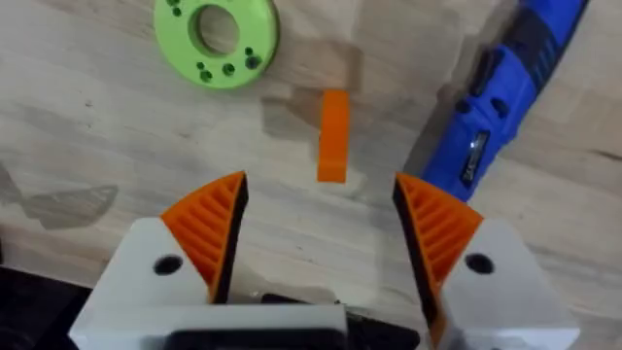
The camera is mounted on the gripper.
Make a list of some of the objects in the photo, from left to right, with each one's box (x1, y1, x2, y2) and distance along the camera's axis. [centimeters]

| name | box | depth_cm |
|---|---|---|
| green plastic ring | [154, 0, 278, 89] | 26.3 |
| orange plastic block | [317, 90, 350, 183] | 26.6 |
| orange plastic block | [394, 173, 483, 347] | 10.1 |
| blue rotary tool | [422, 0, 589, 201] | 25.8 |

